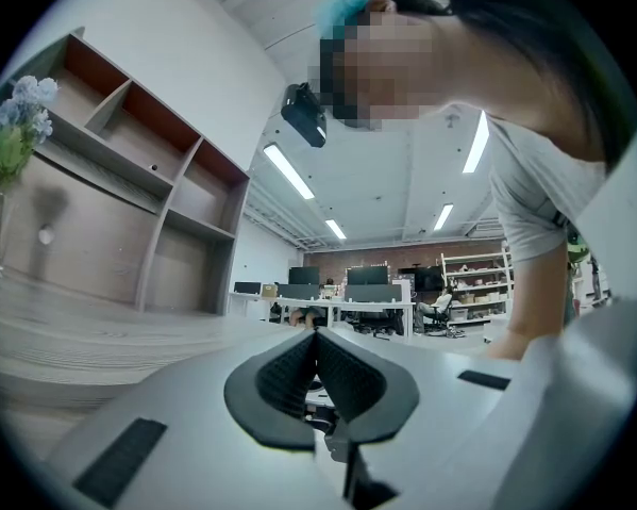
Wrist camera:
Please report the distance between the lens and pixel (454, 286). Approx. 363.2 cm.
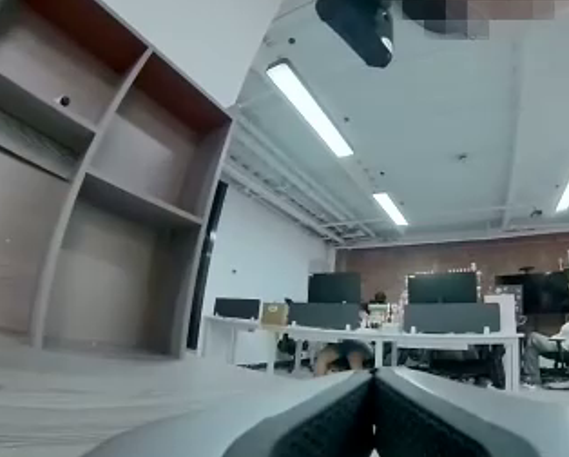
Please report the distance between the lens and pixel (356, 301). Approx. 255.2 cm.
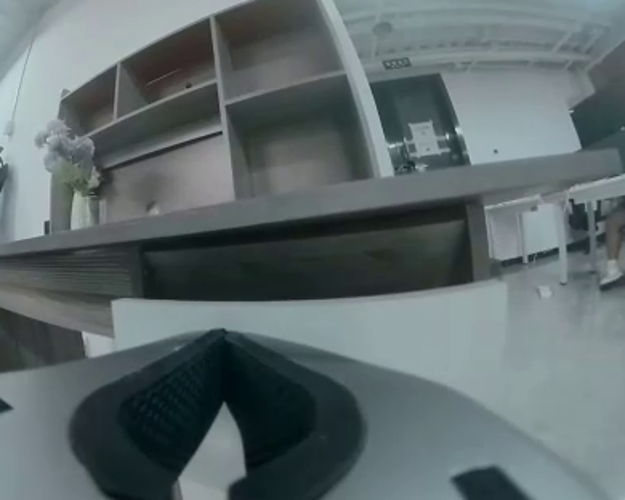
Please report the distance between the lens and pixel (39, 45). Approx. 58.9 cm.
